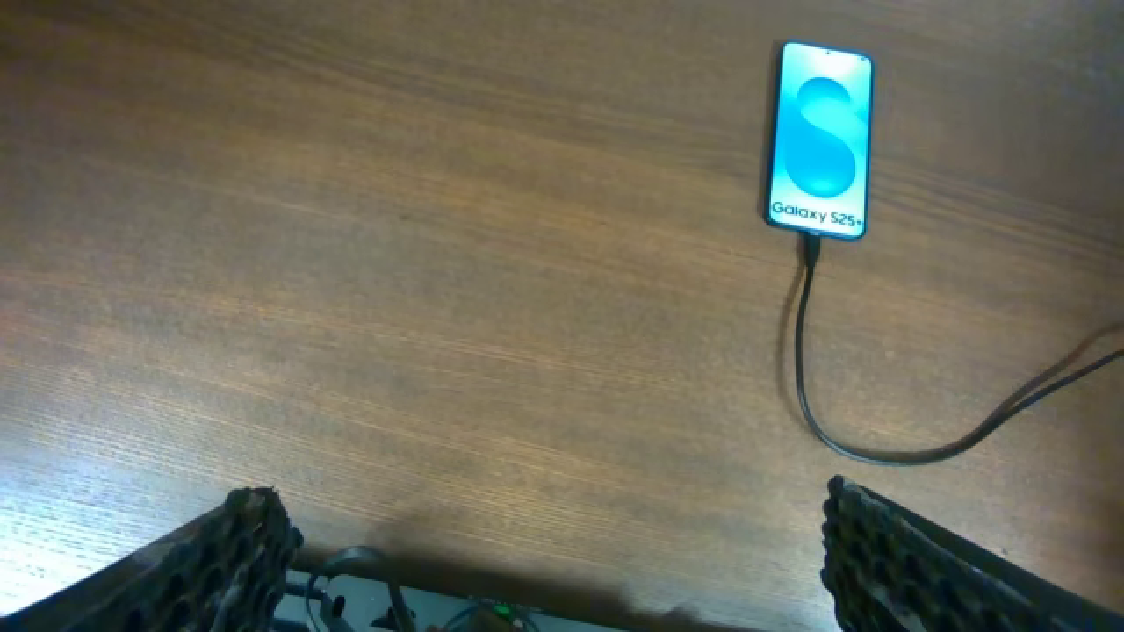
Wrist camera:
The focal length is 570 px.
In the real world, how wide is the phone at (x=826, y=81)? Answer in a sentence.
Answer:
The real-world width of the phone at (x=826, y=81) is close to 7.4 cm.
